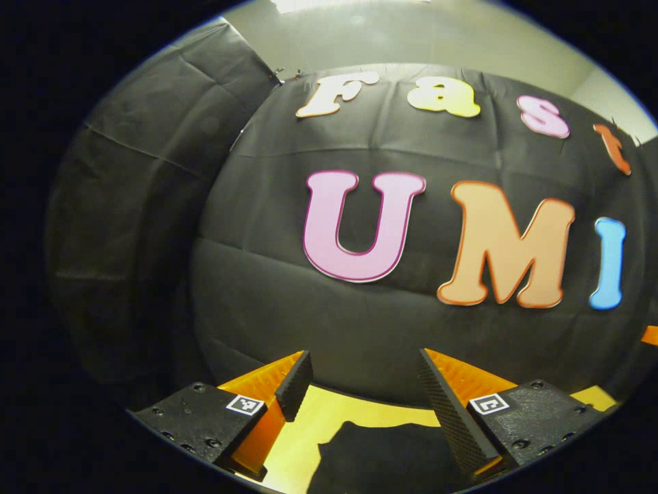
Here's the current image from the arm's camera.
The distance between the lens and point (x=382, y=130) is 50.6 centimetres.
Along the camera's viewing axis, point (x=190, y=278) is 65.6 centimetres out.
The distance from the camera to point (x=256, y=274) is 55.4 centimetres.
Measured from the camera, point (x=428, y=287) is 39.0 centimetres away.
